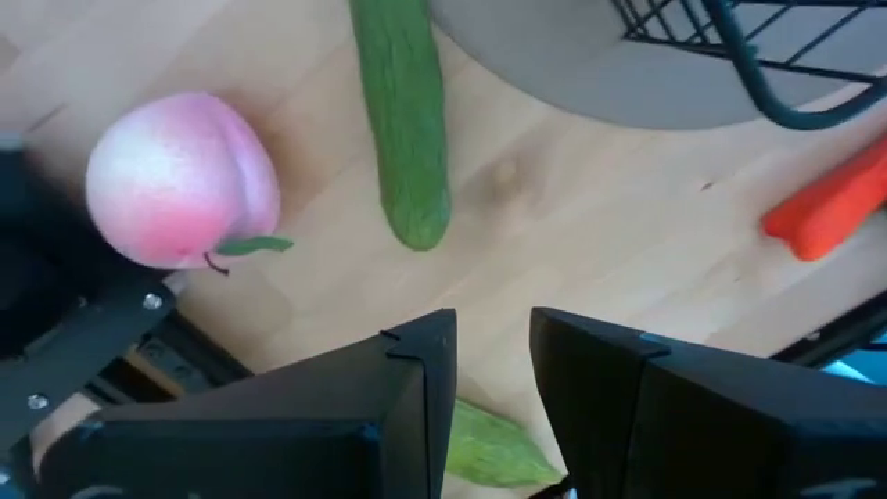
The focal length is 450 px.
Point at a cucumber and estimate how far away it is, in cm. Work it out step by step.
Position in the image: (402, 76)
Endpoints: (371, 127), (444, 116)
Size in pixels = √((444 − 371)² + (127 − 116)²) = 74 px
Real size ≈ 3.4 cm
Depth = focal length × real size ÷ size in pixels = 450 × 3.4 ÷ 74 = 20.7 cm
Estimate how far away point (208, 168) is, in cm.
18.8
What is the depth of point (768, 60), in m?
0.233
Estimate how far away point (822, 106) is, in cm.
25.0
